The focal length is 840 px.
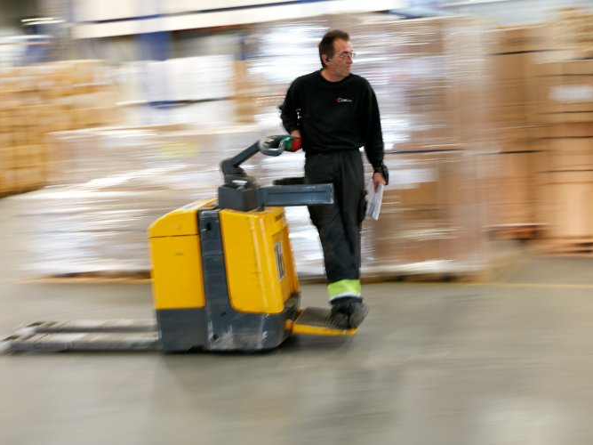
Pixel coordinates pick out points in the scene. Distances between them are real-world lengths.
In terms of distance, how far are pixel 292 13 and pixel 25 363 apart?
9691 mm

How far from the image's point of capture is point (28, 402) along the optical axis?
3.89 meters

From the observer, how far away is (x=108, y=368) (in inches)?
171

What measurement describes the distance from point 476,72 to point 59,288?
348 cm

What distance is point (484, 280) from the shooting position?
5.94m

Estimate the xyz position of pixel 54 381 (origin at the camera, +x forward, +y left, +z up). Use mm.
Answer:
(4188, 1211, -795)

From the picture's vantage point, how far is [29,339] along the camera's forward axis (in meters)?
4.78

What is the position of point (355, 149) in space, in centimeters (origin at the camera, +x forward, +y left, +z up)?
(456, -32, 39)

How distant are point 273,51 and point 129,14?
1138cm

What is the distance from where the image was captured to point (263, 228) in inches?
168

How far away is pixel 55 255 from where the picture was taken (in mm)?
6738

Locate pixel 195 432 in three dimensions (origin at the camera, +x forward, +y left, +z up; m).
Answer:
(3.41, 0.41, -0.85)

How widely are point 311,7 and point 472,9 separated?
2.36 m

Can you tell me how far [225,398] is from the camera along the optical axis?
12.5ft

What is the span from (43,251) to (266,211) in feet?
9.89

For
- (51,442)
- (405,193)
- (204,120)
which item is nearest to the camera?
(51,442)

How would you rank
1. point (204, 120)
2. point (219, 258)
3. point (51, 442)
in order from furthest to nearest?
point (204, 120) → point (219, 258) → point (51, 442)

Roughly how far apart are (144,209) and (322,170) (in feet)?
7.22

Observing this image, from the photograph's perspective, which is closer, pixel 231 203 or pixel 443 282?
pixel 231 203

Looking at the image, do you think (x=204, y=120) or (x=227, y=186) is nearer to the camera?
(x=227, y=186)

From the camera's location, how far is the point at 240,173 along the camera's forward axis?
14.7 feet

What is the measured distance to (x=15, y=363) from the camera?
14.9 ft

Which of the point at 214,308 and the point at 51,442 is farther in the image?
the point at 214,308
